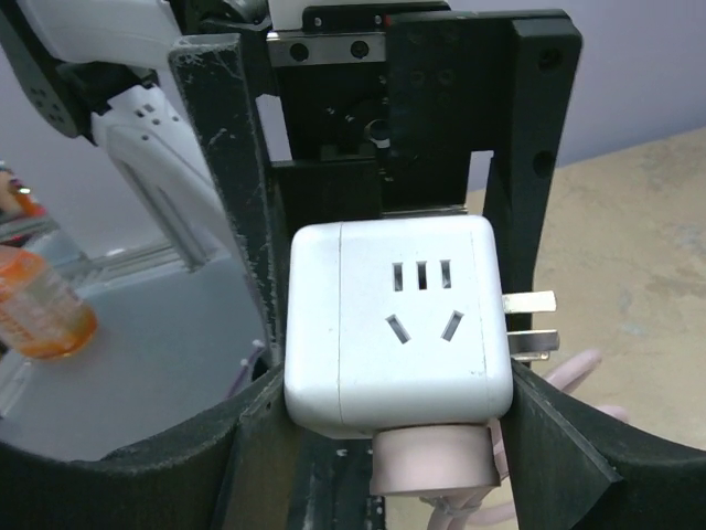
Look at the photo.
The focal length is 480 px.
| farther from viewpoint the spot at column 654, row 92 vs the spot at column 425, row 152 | The spot at column 654, row 92 |
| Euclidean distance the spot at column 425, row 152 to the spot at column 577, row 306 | 365 mm |
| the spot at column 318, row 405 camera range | 117 mm |
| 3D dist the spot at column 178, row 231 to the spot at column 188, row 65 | 664 mm |
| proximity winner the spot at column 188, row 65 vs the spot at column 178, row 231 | The spot at column 188, row 65 |
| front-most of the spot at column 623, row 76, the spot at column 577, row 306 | The spot at column 577, row 306 |
